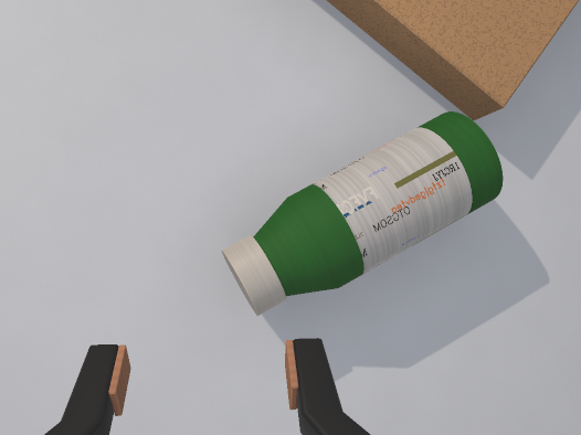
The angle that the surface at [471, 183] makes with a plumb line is 68 degrees.
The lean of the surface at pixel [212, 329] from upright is 90 degrees.
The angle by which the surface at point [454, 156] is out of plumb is 77 degrees.
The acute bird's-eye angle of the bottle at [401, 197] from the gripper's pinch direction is 27 degrees.
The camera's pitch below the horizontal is 78 degrees.
